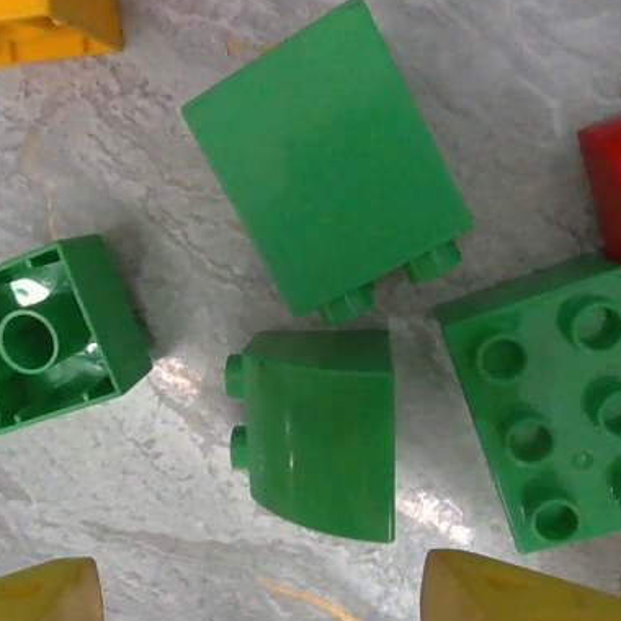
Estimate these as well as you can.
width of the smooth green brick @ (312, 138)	3.1 centimetres
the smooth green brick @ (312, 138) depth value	9.7 centimetres
